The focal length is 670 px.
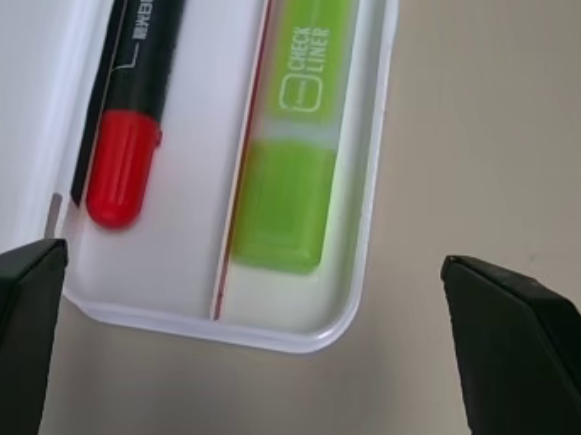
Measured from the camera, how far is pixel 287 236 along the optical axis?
18.5 centimetres

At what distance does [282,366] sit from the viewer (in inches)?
7.23

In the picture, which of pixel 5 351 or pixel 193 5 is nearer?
pixel 5 351

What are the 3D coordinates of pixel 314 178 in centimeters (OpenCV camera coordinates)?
(0.6, -1.1, 18.8)

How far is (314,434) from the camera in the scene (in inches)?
7.03

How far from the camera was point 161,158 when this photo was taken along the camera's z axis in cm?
20.0

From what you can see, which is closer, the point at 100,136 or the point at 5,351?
the point at 5,351

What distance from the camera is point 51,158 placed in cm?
18.8

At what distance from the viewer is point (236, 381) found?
0.182 metres

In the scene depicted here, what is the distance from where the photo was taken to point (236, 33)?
21.2 cm

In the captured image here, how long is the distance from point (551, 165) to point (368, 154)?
52mm

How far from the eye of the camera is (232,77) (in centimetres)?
20.8

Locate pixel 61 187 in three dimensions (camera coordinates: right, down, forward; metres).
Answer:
(-0.066, -0.009, 0.186)

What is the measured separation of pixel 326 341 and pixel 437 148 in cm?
6.7

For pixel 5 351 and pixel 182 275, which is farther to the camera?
pixel 182 275

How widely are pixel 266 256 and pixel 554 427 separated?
106 mm

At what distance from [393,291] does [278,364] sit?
38mm

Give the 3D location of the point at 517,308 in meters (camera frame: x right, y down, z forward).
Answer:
(0.032, 0.013, 0.100)

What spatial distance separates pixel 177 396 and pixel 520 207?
4.36 inches

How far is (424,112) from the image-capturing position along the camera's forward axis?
20.7 cm

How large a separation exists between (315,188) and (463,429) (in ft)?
0.246
